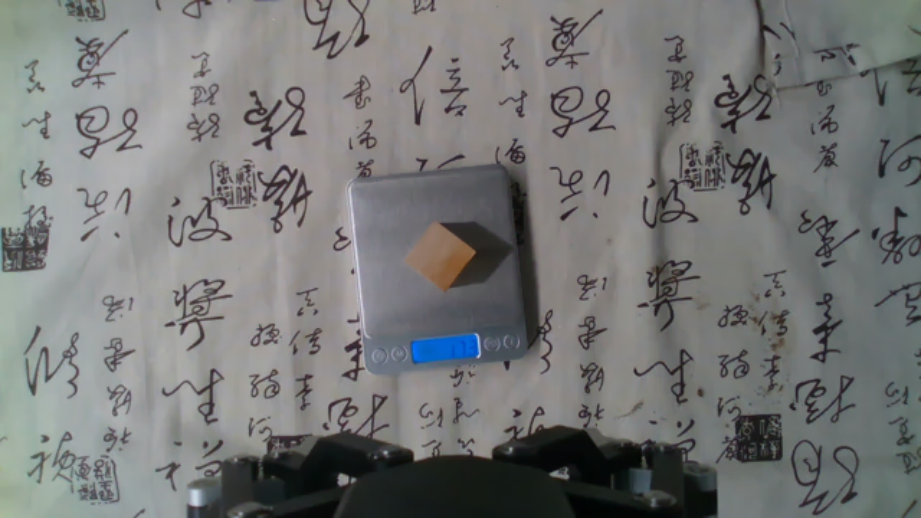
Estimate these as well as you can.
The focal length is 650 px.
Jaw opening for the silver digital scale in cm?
10
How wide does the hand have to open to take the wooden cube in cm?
3
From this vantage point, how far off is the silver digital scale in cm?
41
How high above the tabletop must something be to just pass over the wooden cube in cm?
5
